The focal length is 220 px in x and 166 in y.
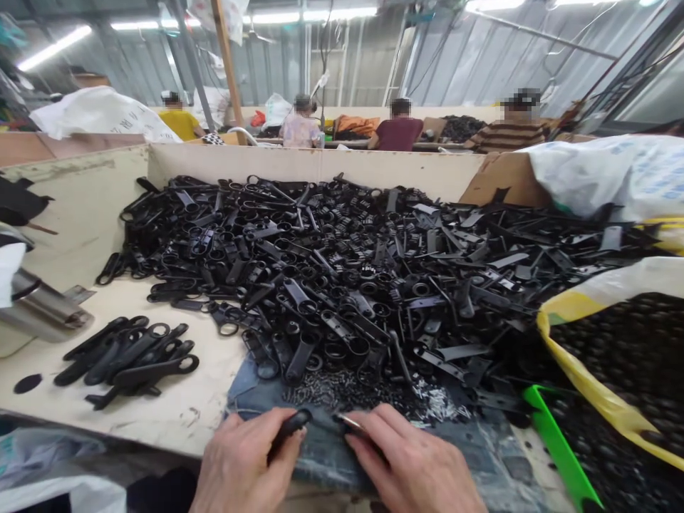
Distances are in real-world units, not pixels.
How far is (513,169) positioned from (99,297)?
35.94 inches

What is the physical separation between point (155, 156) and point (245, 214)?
31.9 centimetres

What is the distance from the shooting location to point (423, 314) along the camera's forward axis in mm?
401

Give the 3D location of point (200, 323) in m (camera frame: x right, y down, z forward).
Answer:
(-0.253, 0.160, 0.361)

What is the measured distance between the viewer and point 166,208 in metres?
0.46

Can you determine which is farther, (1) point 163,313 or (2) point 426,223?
(2) point 426,223

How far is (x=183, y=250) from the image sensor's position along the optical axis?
433 millimetres

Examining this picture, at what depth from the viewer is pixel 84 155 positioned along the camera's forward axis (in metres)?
0.33

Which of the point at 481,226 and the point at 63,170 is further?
the point at 481,226

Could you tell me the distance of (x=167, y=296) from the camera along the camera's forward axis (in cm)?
39.1

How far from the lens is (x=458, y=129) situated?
259.2 cm

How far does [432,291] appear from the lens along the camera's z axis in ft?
1.34

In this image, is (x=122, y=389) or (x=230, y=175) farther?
(x=230, y=175)

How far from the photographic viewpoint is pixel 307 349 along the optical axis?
33.0 centimetres

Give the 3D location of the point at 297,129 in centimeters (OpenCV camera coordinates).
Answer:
(-41.3, -148.1, 192.9)

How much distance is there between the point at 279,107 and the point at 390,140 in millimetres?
1342

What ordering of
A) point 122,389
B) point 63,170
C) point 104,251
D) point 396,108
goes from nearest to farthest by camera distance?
point 122,389, point 63,170, point 104,251, point 396,108

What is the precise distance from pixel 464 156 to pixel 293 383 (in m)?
0.62

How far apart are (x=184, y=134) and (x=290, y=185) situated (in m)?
2.28

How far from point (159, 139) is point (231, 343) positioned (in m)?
0.78

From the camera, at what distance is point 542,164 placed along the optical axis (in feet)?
1.68

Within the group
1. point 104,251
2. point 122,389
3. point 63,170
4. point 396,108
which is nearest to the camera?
point 122,389

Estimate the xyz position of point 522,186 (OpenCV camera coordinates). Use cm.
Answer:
(37.4, -19.7, 56.3)
